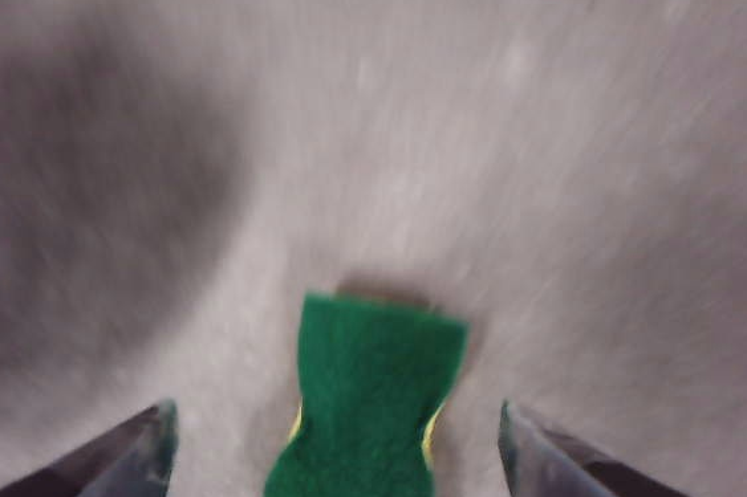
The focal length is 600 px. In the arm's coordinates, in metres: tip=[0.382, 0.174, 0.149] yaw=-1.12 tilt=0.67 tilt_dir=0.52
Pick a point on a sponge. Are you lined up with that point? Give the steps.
Sponge: at (348, 489)
Spot straight below the gripper: (349, 442)
Offset right in the picture ≈ -0.001 m
Offset up in the picture ≈ -0.017 m
Picture right, in the arm's axes = (cos(yaw), sin(yaw)) = (cos(-1.12), sin(-1.12)) = (0.436, -0.900)
Picture up, in the arm's axes = (-sin(yaw), cos(yaw)) = (0.900, 0.436)
Move = offset right * picture right + offset up * picture up = -0.001 * (0.436, -0.900) + (-0.017) * (0.900, 0.436) = (-0.016, -0.007) m
Goal = tip + move = (0.382, 0.174) + (-0.016, -0.007) = (0.366, 0.167) m
Length of the move = sqrt((-0.016)^2 + (-0.007)^2) = 0.017 m
Lined up (within 0.02 m)? 0.017 < 0.02, so yes
